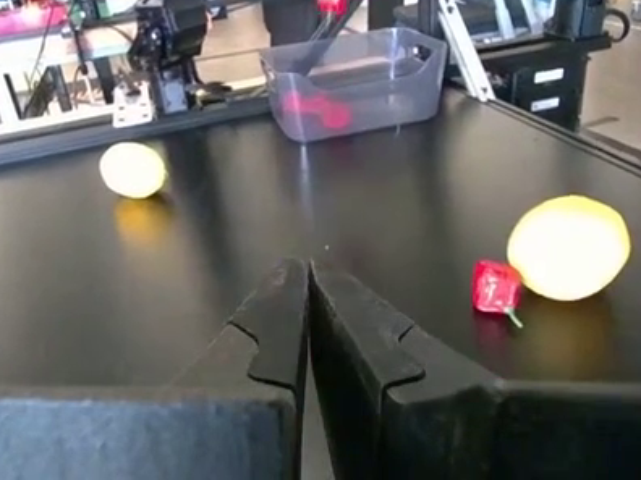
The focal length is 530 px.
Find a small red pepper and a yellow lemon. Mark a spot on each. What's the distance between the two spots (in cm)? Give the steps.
Small red pepper: pixel (497, 278), depth ≈ 30.4 cm
Yellow lemon: pixel (570, 246), depth ≈ 29.5 cm
Gap in the image plane ≈ 4.3 cm
Depth gap = 30.4 - 29.5 = 0.9 cm
Distance = √(gap in the image plane² + depth gap²) = √(4.3² + 0.9²) = 4.4 cm
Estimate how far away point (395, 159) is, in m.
0.518
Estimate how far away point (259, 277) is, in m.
0.374
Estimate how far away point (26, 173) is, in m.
0.601
